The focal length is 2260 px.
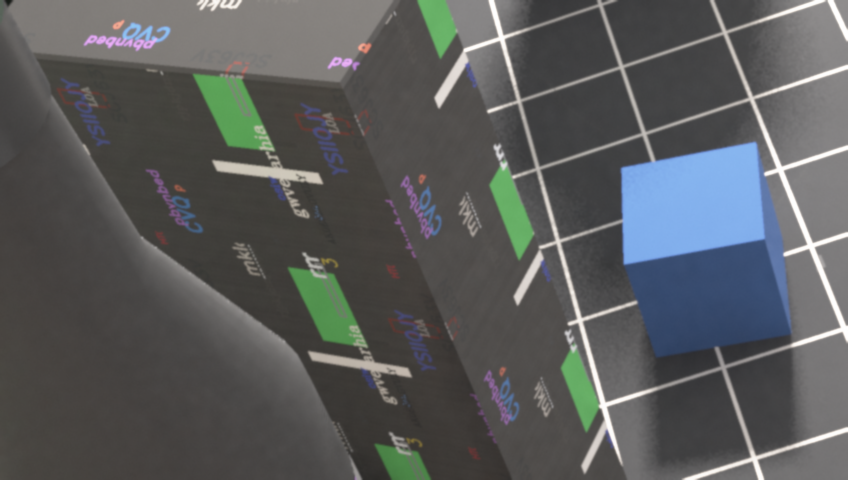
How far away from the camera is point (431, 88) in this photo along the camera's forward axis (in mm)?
434

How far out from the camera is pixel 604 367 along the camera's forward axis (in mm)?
562

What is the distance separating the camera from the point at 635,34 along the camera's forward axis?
64.9 cm

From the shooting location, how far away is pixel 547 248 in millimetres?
598

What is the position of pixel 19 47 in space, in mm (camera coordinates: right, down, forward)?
(-59, -28, 330)

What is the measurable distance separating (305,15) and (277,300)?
0.235 ft

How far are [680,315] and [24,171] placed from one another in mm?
248

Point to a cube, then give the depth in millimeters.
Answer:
(704,250), 532 millimeters

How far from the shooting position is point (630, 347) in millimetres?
564

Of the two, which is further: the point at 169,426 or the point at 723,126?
the point at 723,126

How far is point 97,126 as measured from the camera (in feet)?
1.480

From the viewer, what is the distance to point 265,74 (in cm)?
41.6

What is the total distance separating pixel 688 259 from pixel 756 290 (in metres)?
0.020

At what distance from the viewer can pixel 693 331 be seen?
55.1 centimetres

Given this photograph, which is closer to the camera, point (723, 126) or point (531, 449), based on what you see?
point (531, 449)

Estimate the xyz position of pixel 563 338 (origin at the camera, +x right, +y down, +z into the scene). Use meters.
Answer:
(0.031, 0.022, 0.495)

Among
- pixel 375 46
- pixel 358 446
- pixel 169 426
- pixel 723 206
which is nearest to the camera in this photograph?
pixel 169 426

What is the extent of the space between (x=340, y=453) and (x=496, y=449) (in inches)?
3.36
